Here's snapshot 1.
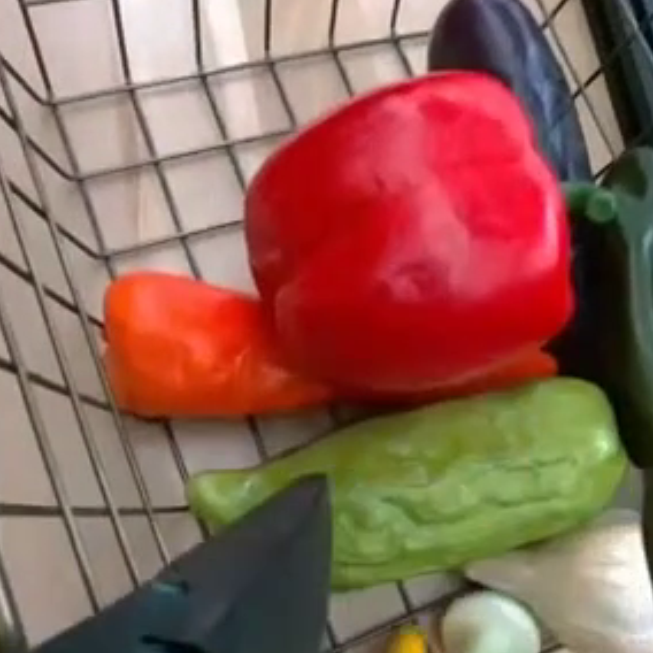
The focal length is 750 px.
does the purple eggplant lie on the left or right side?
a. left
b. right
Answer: b.
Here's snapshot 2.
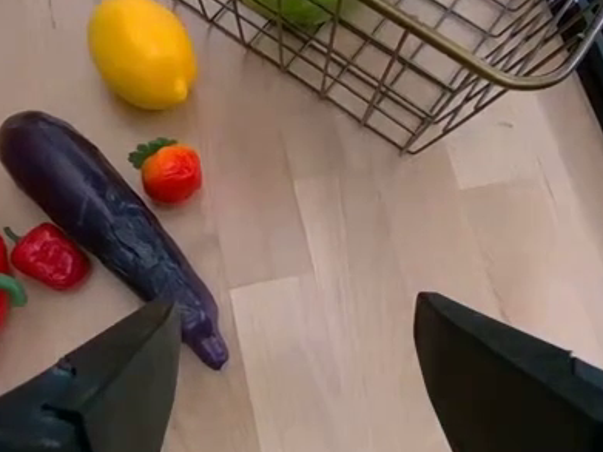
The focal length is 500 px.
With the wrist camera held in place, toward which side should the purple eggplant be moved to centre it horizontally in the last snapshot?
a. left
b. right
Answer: b.
